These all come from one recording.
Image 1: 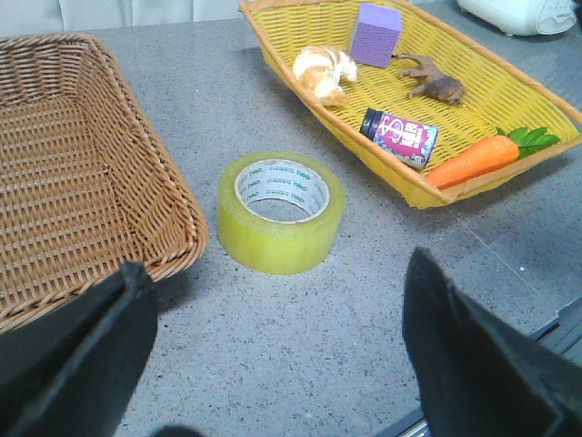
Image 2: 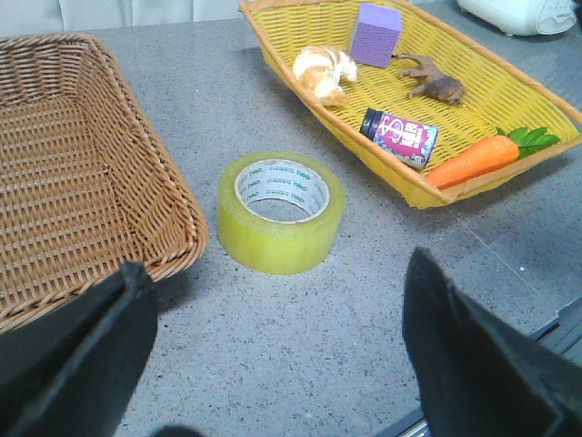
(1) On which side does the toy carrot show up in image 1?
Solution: right
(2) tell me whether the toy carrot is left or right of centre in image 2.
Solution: right
